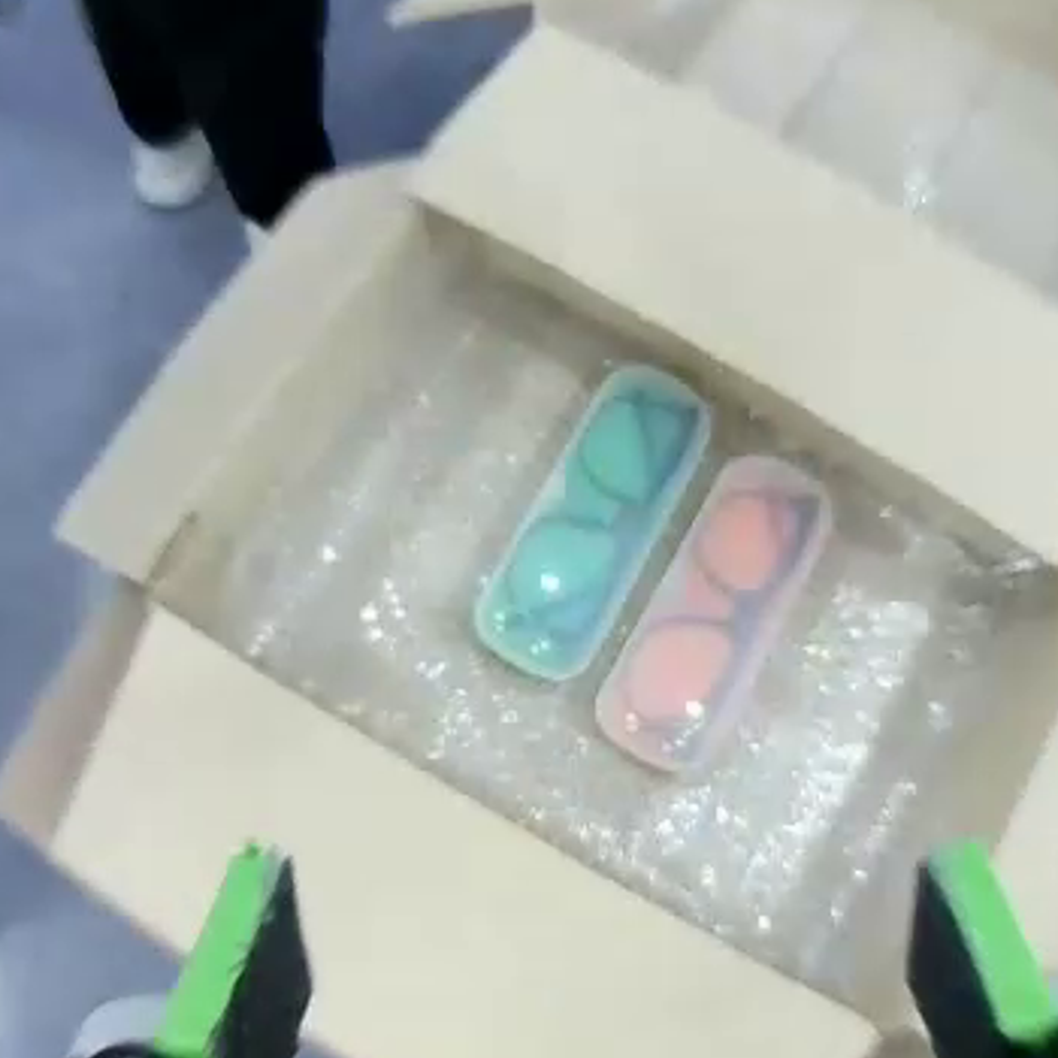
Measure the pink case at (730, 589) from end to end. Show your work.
Actual span: about 17.3 cm
Endpoints: (637, 760), (797, 469)
Span in the image = sqrt((797 - 637)^2 + (760 - 469)^2) = 332 px
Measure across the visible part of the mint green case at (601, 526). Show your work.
Actual span: about 6.2 cm
Endpoints: (540, 493), (652, 554)
Span in the image = sqrt((652 - 540)^2 + (554 - 493)^2) = 128 px
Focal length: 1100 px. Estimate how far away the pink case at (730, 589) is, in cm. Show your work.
Depth = focal length * actual span / span in the image = 1100 * 17.3 / 332 = 57.3 cm
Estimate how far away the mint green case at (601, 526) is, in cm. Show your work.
Depth = focal length * actual span / span in the image = 1100 * 6.2 / 128 = 53.3 cm
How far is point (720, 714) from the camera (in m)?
0.527
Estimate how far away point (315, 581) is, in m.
0.531
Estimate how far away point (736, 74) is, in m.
0.619
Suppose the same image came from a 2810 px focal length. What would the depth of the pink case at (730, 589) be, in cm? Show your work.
Depth = focal length * actual span / span in the image = 2810 * 17.3 / 332 = 146.4 cm
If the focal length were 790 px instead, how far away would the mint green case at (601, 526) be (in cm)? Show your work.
Depth = focal length * actual span / span in the image = 790 * 6.2 / 128 = 38.3 cm
